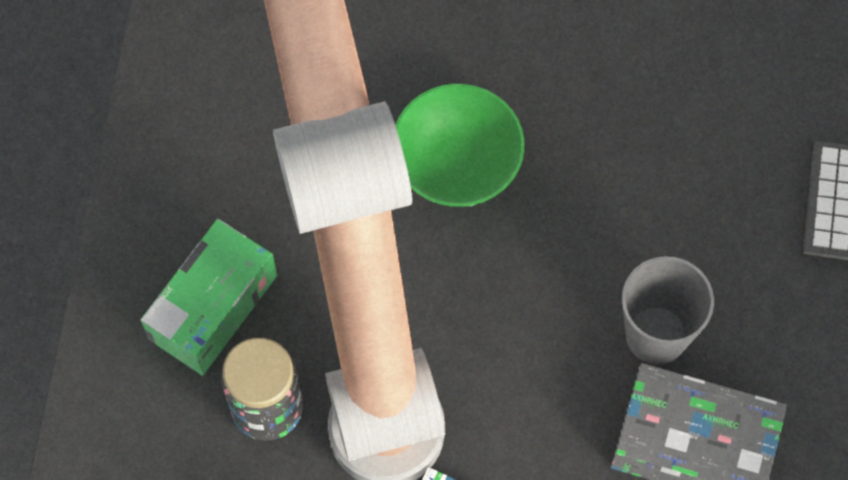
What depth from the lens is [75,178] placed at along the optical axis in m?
3.276

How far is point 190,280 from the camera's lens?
2.151 meters

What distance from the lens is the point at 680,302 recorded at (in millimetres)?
2176

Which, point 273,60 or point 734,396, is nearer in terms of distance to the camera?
point 734,396

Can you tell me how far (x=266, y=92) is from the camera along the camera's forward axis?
2.297m

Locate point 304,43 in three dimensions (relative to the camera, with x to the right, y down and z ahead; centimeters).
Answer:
(-10.1, -16.7, 181.4)

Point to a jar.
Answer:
(262, 389)

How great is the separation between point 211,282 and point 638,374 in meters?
0.437

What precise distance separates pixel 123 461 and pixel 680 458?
557mm

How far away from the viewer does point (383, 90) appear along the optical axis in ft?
7.539

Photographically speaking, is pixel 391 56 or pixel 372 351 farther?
pixel 391 56

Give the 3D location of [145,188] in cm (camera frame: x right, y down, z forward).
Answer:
(-29.4, -5.4, 225.9)

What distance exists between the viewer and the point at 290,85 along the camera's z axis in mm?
1808

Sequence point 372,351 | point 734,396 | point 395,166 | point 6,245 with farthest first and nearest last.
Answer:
1. point 6,245
2. point 734,396
3. point 372,351
4. point 395,166

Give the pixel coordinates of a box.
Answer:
(209,296)

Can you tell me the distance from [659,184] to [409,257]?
27.6 cm

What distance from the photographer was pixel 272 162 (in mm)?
2269

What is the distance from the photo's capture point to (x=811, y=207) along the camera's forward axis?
2235mm

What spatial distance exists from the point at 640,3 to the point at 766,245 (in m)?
0.306
